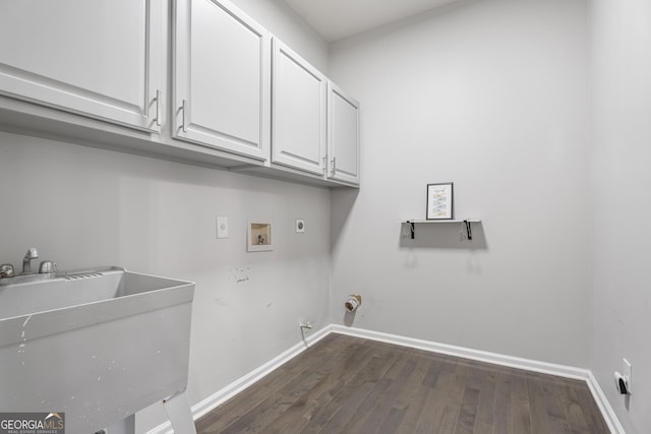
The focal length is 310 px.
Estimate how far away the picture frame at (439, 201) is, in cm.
251.2
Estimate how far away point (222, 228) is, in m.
1.856
